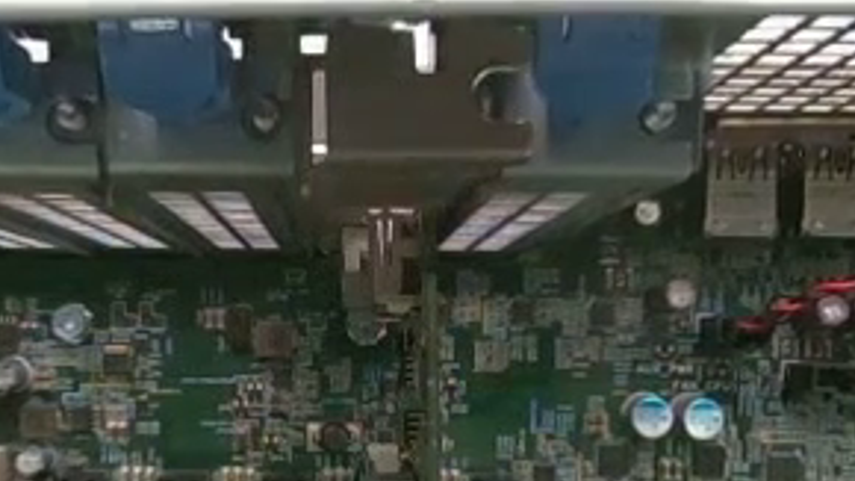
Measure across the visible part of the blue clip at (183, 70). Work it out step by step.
True span ≈ 1.2 cm
Edge pixels: (104, 70), (231, 70)
Apparent span = 231 - 104 = 127 px
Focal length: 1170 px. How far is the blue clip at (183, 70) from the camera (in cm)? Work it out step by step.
Distance from the camera = focal length × true span / apparent span = 1170 × 1.2 / 127 = 11.1 cm
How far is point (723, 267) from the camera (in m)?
0.226
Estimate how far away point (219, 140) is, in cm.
12.1
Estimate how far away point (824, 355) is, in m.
0.227
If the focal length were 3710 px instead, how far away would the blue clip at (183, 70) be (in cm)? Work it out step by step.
Distance from the camera = focal length × true span / apparent span = 3710 × 1.2 / 127 = 35.1 cm
